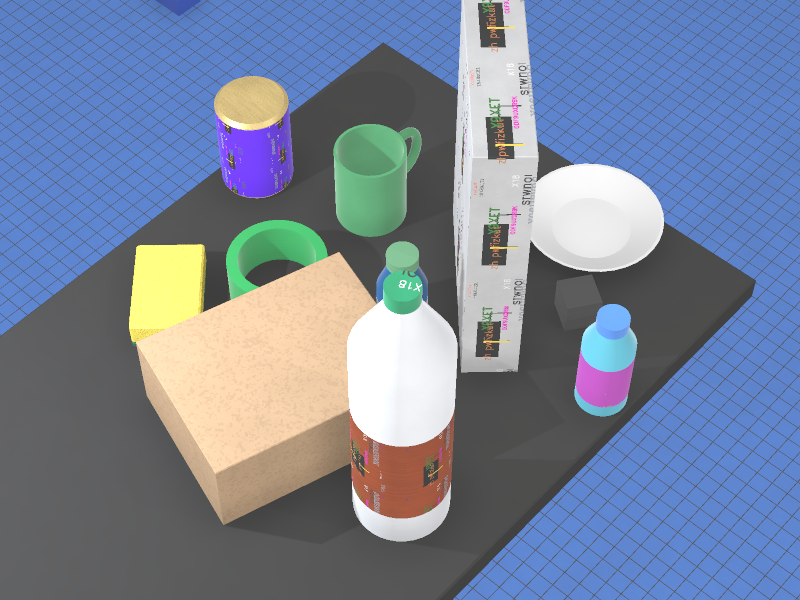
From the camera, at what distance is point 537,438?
1577 mm

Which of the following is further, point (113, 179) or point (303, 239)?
point (113, 179)

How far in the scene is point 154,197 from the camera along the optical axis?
9.826 feet

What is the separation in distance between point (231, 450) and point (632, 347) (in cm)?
37.0

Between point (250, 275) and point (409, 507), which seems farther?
point (250, 275)

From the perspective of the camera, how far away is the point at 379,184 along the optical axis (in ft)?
5.458

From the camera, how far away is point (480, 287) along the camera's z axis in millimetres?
1519

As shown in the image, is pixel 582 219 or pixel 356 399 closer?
pixel 356 399

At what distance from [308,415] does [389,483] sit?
0.338 ft

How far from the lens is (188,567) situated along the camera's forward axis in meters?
1.495

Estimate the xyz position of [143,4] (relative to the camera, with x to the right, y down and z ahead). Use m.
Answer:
(-0.496, -0.571, 3.296)

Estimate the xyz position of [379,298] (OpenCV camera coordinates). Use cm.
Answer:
(-1.9, -0.1, 155.8)

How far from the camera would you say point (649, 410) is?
272.3 cm

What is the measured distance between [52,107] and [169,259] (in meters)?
1.550

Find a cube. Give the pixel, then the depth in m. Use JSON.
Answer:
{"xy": [577, 302], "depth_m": 1.630}

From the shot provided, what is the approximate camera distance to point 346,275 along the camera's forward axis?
5.193 feet

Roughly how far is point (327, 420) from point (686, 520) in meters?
1.243

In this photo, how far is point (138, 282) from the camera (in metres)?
1.649

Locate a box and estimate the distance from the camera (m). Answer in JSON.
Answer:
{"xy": [260, 385], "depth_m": 1.507}
